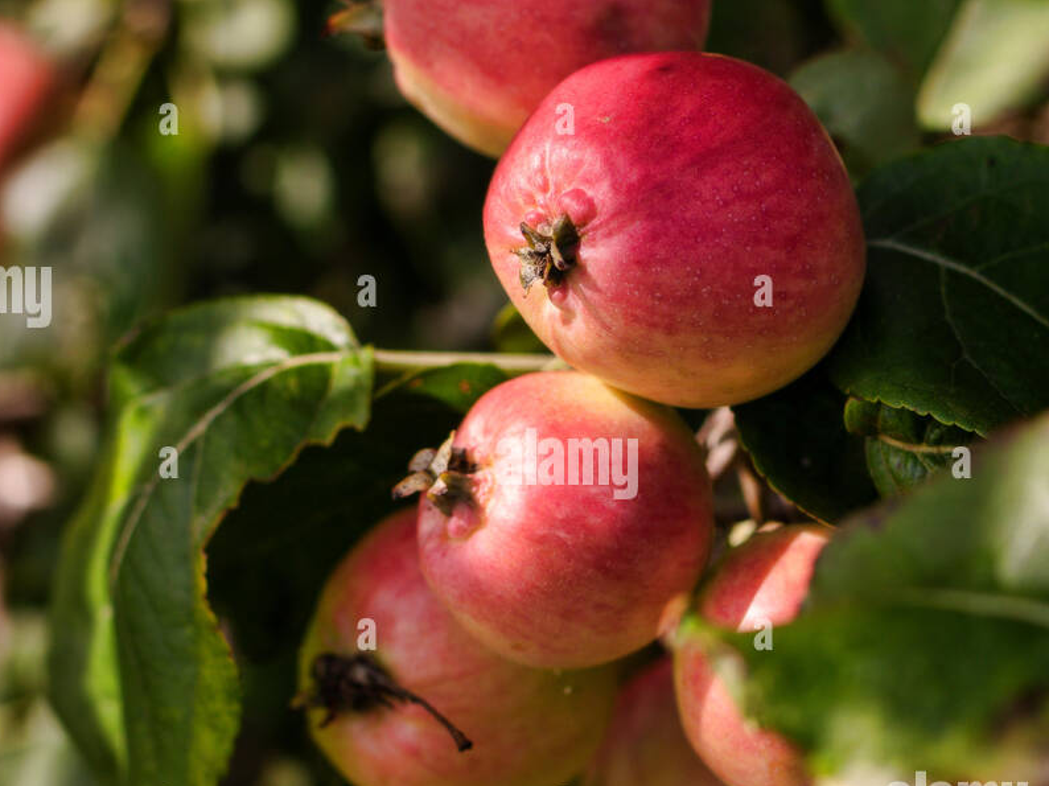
What's the depth to the ripe red apple seen at (675,229) in centimeters? Roughly is fine.
27 cm
Compute the norm of the vector from the spot at pixel (1019,469) to the ripe red apple seen at (675,229). Measure in centimeters. Roughly is fine.
6 cm
Estimate the camera's range to the spot at pixel (671,465). Measure in centimeters. Roughly is fine.
28 cm
How far does the camera sit from the apple calyx seen at (363,690) in centimeters? Roughly is fine.
30 cm
Check whether the spot at pixel (1019,469) lies at a greater depth than the green leaf seen at (156,558).
no
